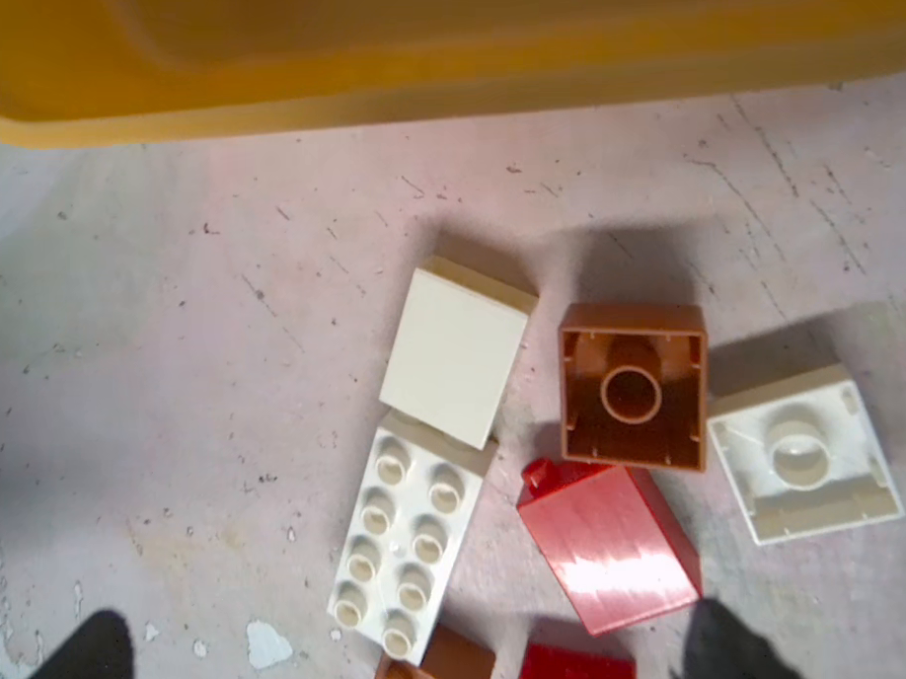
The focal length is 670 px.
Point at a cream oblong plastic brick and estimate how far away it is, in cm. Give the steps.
Position in the image: (792, 434)
Opposite edges: (781, 381), (822, 531)
Size in the image = √((822 − 781)² + (531 − 381)²) = 156 px
Real size ≈ 3.6 cm
Distance from the camera = focal length × real size ÷ size in the image = 670 × 3.6 ÷ 156 = 15.5 cm
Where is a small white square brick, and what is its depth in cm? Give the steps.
Position in the image: (463, 319)
Opposite edges: (427, 422), (479, 274)
Size in the image = √((479 − 427)² + (422 − 274)²) = 157 px
Real size ≈ 4.2 cm
Distance from the camera = focal length × real size ÷ size in the image = 670 × 4.2 ÷ 157 = 17.9 cm
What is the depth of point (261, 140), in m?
0.208
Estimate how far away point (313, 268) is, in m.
0.208
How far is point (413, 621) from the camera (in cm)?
19.6
